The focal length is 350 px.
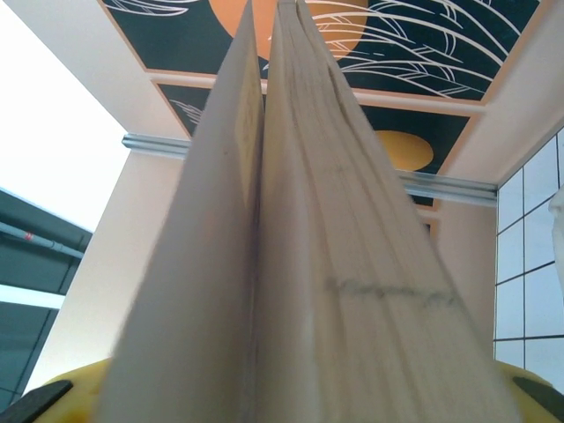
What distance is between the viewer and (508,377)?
63 millimetres

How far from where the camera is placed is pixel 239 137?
8.6cm

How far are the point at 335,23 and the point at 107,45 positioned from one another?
0.430 meters

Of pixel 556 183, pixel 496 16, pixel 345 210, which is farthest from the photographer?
pixel 556 183

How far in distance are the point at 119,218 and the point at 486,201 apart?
35.16 inches

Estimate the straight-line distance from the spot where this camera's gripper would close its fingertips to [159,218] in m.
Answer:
0.853

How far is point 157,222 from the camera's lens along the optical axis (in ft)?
2.889

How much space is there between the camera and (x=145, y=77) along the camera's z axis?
70.2 centimetres

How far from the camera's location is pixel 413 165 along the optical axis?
2.552 ft

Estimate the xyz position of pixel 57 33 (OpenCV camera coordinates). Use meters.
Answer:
(-0.419, -0.341, 0.645)

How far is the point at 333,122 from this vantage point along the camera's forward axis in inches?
3.22

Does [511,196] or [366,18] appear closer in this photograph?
[366,18]

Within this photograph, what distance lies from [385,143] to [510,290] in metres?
0.357

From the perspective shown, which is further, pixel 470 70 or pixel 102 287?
pixel 102 287

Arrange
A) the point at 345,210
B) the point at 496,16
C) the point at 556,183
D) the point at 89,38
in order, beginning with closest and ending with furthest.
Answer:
the point at 345,210 < the point at 496,16 < the point at 556,183 < the point at 89,38

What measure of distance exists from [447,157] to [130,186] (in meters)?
0.782

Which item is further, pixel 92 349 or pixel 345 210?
pixel 92 349

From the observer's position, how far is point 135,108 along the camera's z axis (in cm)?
82.9

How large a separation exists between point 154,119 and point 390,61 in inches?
22.87

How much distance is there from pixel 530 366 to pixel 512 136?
37.7 centimetres

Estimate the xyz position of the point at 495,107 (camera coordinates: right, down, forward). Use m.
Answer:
(0.347, -0.174, 0.560)

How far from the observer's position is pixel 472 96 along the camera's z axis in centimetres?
55.1

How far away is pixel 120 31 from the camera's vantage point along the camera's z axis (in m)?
0.597

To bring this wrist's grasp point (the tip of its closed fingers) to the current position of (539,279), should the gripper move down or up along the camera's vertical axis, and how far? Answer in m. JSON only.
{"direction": "down", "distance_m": 0.060}

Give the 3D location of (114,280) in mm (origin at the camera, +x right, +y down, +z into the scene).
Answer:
(-404, 158, 835)

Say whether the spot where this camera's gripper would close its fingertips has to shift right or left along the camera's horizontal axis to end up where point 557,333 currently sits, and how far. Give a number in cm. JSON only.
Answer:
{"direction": "right", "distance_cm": 35.4}

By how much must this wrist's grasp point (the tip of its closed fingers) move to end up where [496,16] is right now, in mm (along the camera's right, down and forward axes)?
(263, -279, 332)
